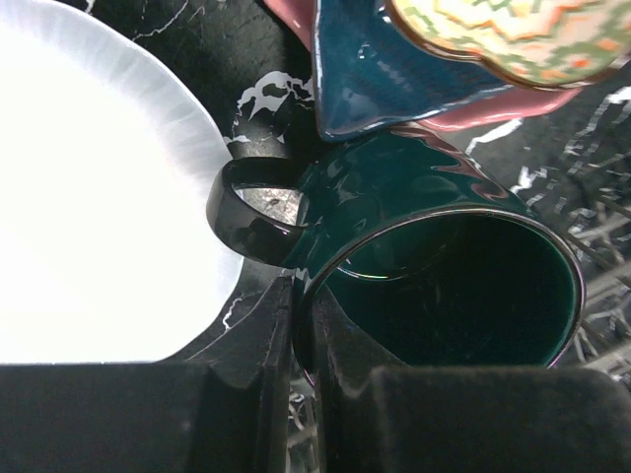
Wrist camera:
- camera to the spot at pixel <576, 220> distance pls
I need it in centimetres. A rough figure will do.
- 26 cm.
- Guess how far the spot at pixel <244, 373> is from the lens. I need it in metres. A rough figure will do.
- 0.07 m.
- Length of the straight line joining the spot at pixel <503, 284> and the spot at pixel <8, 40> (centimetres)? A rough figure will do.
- 20 cm.
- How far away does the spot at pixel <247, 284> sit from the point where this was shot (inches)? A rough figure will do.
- 10 in.
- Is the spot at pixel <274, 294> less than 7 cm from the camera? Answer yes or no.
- No.
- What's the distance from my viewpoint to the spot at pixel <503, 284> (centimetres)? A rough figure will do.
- 16 cm.
